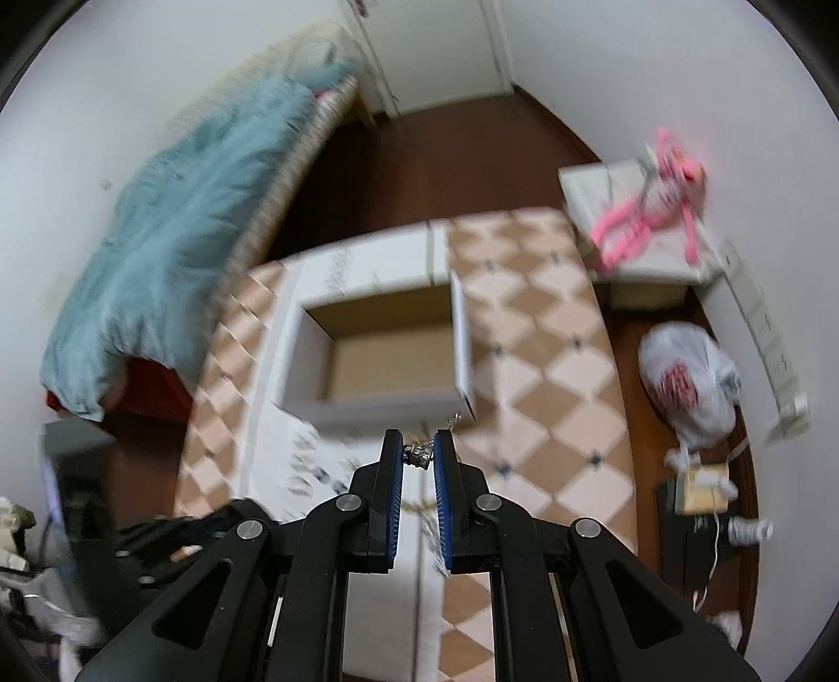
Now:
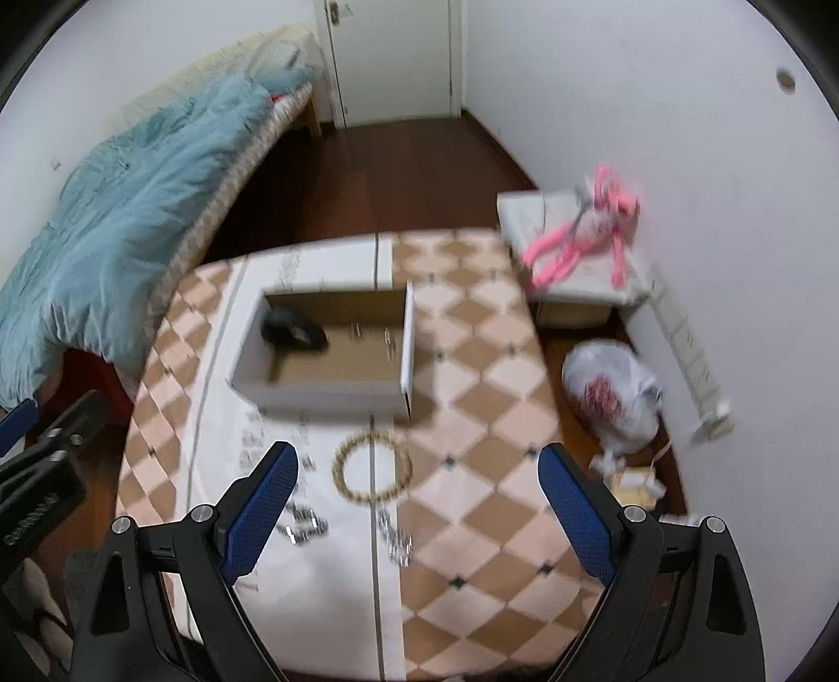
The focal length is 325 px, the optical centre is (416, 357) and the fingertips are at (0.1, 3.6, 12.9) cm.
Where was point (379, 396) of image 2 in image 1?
[430, 404]
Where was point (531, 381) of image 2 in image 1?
[598, 377]
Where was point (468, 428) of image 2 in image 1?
[527, 432]
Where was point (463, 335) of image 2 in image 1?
[523, 327]
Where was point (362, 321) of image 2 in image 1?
[414, 318]
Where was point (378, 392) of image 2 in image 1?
[429, 399]
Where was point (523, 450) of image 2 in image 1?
[585, 457]
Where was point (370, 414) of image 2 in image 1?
[422, 420]
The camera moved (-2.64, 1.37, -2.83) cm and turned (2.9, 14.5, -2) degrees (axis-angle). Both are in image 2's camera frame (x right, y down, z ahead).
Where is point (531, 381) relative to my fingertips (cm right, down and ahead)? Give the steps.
Same point in image 1: (598, 377)
Lens distortion: too large to triangulate
Depth by eye ~ 34.1 cm
Right of the camera ~ 12.7 cm
Down from the camera ~ 2.7 cm
Offset = (right, down, depth) - fingertips = (12.7, 2.7, 34.1) - (0.1, 3.6, 12.9) = (12.6, -0.9, 21.2) cm
Would the fingertips close on that exact spot? no
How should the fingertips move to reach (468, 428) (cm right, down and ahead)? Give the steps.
Same point in image 1: (527, 432)
Lens distortion: too large to triangulate
Depth by eye ~ 32.0 cm
Right of the camera ~ 5.2 cm
Down from the camera ~ 7.2 cm
Offset = (right, down, depth) - fingertips = (5.2, 7.2, 32.0) - (0.1, 3.6, 12.9) = (5.1, 3.6, 19.1) cm
Would the fingertips close on that exact spot? no
